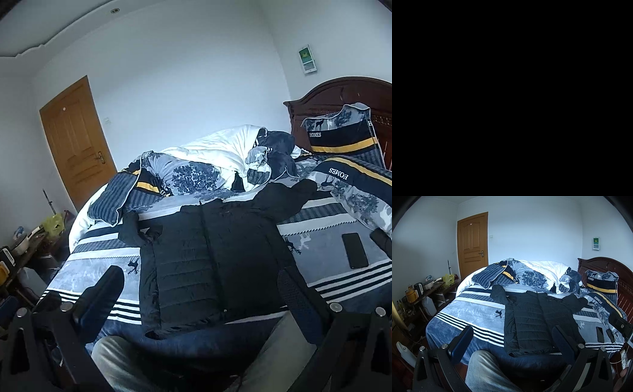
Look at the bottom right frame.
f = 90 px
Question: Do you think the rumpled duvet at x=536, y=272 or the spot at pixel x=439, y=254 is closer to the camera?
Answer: rumpled duvet at x=536, y=272

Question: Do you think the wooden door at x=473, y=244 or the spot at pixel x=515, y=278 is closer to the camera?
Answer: spot at pixel x=515, y=278

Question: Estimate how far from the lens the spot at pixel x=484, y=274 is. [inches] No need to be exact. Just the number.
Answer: 44

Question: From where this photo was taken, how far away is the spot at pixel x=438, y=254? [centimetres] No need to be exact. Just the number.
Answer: 147

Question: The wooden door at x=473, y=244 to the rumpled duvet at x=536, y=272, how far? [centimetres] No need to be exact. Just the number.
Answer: 209

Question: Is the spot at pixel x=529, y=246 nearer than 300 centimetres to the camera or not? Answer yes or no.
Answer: Yes.

